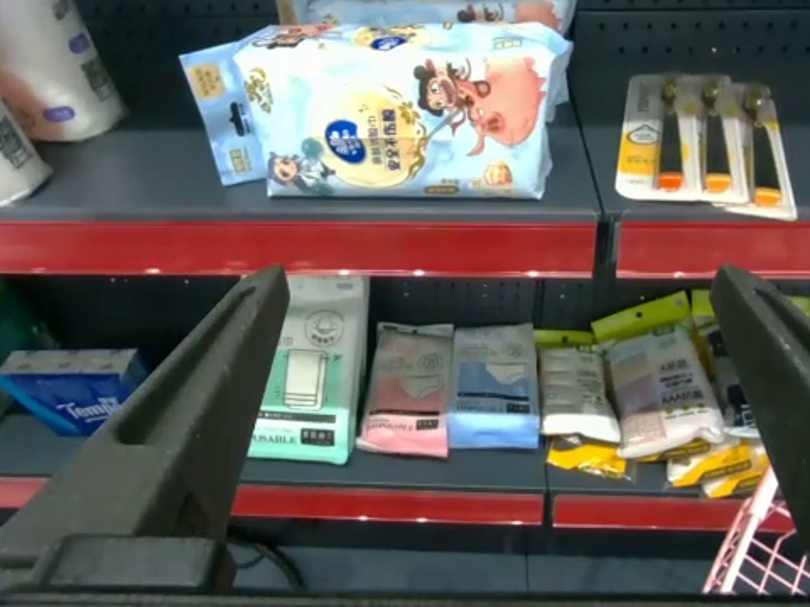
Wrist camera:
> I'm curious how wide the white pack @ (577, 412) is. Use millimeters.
About 86 mm.
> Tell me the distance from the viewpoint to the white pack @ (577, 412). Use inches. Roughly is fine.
About 27 in.
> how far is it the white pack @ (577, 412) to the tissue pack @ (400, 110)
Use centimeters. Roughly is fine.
About 48 cm.
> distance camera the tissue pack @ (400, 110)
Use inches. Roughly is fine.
About 14 in.
